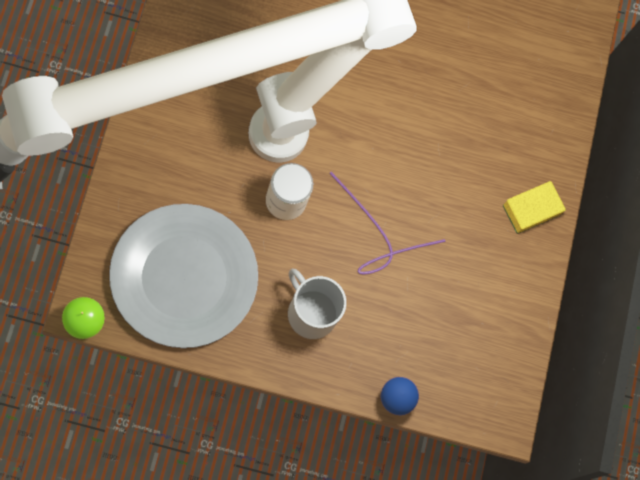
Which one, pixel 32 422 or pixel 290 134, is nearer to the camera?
pixel 290 134

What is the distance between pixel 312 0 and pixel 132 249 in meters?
0.60

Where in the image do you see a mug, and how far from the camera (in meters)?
[315,305], 2.360 meters

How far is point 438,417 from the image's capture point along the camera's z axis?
2.34 metres

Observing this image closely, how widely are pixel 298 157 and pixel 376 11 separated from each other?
1.696ft

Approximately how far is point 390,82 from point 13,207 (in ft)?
3.41

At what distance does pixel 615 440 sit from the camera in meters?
2.22

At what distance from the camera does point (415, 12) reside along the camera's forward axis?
254.3 cm

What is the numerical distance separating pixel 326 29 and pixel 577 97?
0.75 metres

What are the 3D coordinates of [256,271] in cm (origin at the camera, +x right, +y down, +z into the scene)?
(-11.2, 5.6, 234.6)

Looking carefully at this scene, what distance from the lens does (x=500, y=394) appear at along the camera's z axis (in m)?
2.37

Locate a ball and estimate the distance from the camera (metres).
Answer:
[399,396], 2.273 metres

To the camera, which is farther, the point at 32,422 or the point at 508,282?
the point at 32,422

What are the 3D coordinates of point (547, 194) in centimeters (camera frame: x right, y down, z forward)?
(41.9, -8.4, 243.9)

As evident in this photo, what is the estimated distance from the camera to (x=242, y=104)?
2.45 metres

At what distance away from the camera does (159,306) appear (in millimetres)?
2323

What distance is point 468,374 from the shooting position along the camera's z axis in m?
2.37

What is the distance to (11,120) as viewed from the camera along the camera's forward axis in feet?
6.30

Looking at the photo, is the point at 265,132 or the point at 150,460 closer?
the point at 265,132
